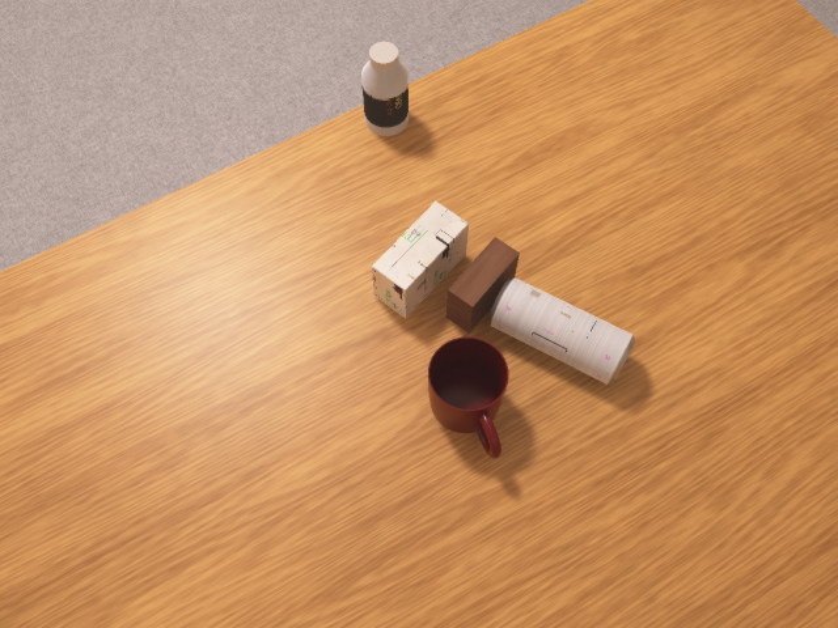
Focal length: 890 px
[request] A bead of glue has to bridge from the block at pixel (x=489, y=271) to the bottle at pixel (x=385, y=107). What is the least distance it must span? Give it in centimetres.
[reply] 20
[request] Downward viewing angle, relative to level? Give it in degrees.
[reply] 63
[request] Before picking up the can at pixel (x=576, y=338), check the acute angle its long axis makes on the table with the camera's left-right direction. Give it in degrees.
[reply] 30
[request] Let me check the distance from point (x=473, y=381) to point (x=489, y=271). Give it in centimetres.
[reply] 11
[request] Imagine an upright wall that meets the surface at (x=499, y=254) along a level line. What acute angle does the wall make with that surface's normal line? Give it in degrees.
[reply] 0
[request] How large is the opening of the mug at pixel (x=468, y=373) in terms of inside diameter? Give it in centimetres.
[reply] 7
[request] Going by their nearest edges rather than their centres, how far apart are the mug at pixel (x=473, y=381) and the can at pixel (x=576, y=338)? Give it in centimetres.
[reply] 4
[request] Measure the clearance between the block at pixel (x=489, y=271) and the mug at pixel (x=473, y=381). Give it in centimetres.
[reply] 4
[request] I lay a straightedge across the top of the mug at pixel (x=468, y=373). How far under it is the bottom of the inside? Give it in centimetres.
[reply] 6
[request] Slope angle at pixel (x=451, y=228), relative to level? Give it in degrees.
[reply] 1
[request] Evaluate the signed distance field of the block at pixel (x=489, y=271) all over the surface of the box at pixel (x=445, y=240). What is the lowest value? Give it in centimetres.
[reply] 3
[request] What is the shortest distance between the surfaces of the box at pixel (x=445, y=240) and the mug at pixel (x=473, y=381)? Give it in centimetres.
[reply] 7
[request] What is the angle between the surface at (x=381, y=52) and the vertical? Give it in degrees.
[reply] 90
